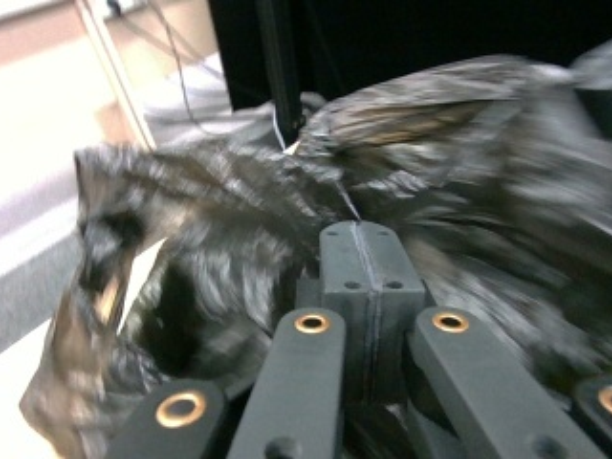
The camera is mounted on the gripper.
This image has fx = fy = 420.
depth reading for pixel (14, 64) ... 1268 mm
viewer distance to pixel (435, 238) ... 144 mm
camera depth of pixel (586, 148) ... 131 mm
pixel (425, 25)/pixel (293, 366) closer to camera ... pixel (293, 366)
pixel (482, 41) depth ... 990 mm
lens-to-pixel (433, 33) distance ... 1081 mm
